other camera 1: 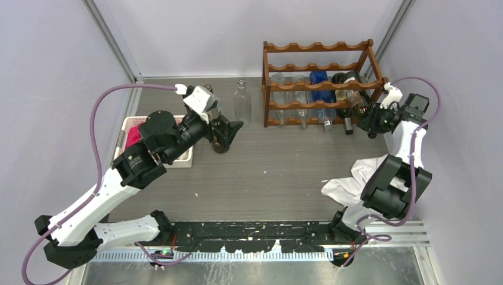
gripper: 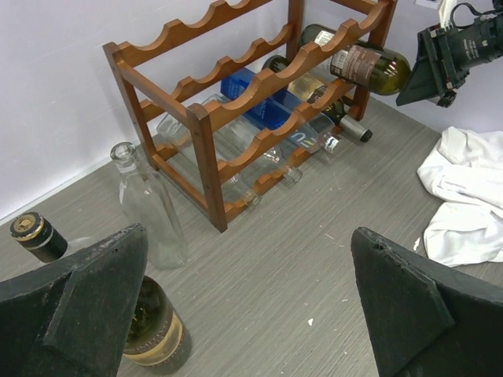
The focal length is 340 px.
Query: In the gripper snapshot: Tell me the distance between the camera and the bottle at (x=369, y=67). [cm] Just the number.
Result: 56.9
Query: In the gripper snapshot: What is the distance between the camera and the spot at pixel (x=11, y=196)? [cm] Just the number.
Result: 64.1
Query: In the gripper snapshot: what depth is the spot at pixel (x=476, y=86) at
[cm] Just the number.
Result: 67.0
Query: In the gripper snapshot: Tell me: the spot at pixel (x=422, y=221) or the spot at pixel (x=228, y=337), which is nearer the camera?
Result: spot at pixel (x=228, y=337)
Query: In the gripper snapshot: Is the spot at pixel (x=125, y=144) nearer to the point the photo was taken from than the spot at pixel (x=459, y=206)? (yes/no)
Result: yes
